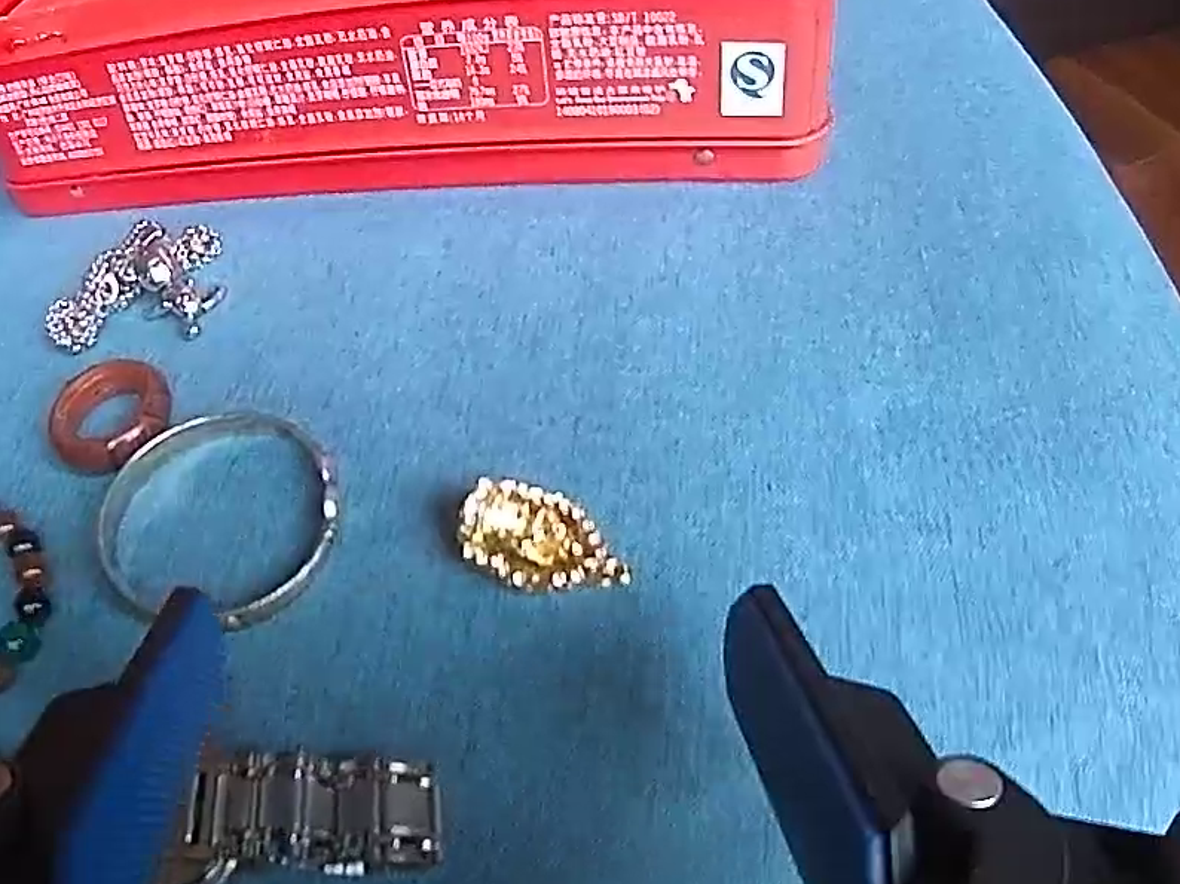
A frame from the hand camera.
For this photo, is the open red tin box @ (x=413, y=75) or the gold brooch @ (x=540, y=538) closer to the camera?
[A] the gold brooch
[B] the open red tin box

A

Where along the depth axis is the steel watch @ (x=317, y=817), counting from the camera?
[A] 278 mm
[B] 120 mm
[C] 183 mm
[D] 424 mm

B

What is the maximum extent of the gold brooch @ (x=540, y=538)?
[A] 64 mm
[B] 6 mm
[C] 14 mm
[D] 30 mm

D

